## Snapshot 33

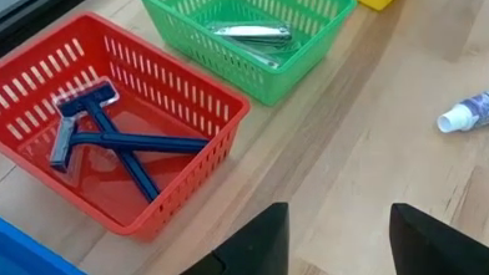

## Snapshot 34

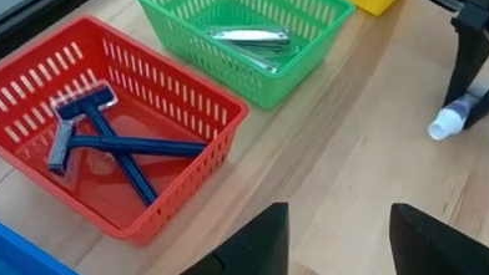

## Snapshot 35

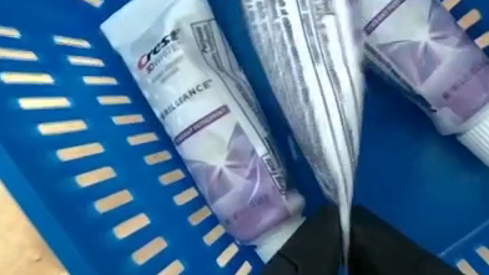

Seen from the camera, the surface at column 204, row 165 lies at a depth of 11 centimetres.
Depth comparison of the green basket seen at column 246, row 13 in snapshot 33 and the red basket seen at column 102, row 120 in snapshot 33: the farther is the green basket.
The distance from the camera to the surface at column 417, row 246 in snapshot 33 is 8 centimetres.
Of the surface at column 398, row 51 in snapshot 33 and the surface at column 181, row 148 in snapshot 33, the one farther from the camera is the surface at column 398, row 51 in snapshot 33.
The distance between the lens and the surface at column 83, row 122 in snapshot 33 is 32 centimetres.
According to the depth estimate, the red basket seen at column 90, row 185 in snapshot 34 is 29 centimetres from the camera.
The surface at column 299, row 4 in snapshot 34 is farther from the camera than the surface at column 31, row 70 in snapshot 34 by 6 centimetres.
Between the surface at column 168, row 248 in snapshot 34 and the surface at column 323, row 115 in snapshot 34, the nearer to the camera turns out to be the surface at column 168, row 248 in snapshot 34.
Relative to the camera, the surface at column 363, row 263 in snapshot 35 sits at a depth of 8 centimetres.
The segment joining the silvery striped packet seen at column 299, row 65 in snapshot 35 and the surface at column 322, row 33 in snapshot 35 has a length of 1 centimetre.
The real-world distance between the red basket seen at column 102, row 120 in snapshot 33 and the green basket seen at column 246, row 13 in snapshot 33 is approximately 18 centimetres.
